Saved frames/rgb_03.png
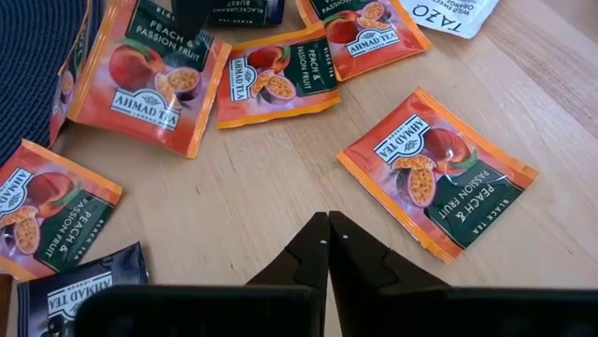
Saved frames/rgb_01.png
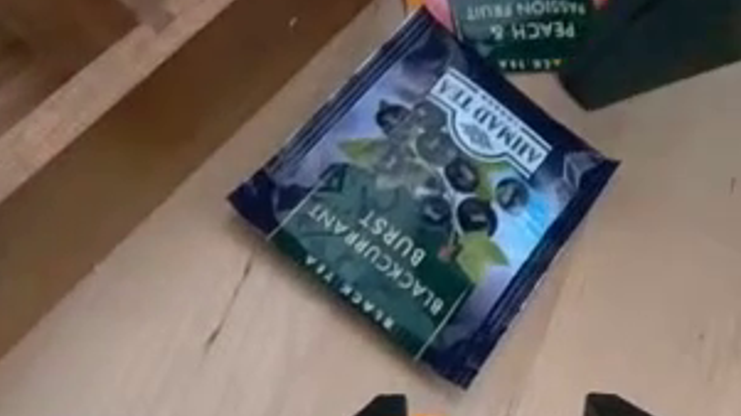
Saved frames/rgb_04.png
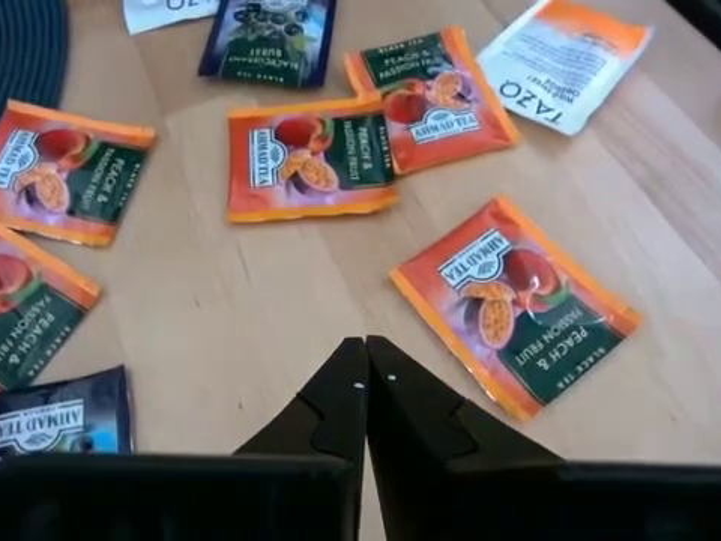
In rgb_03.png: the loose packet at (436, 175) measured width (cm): 7.4
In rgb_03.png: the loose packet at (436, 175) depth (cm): 15.3
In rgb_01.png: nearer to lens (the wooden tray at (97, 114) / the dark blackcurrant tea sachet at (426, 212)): wooden tray
